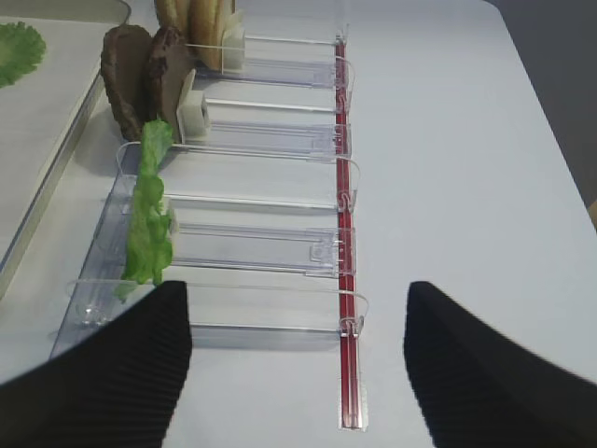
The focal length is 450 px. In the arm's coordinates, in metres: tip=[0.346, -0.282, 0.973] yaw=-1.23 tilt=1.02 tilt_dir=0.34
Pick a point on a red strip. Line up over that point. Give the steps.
Red strip: at (349, 349)
Going straight down, the gripper lands at: (297, 436)
Offset right in the image ≈ 0.033 m
Offset up in the image ≈ 0.051 m
Image right, in the arm's axes = (cos(yaw), sin(yaw)) = (cos(-1.23), sin(-1.23)) = (0.334, -0.942)
Image up, in the arm's axes = (-sin(yaw), cos(yaw)) = (0.942, 0.334)
Move = offset right × image right + offset up × image up = 0.033 × (0.334, -0.942) + 0.051 × (0.942, 0.334) = (0.059, -0.014) m
Goal = tip + move = (0.346, -0.282) + (0.059, -0.014) = (0.405, -0.296) m
Length of the move = √(0.059² + (-0.014)²) = 0.061 m
Lined up before the move (within 0.02 m)? 0.061 ≥ 0.02, so no
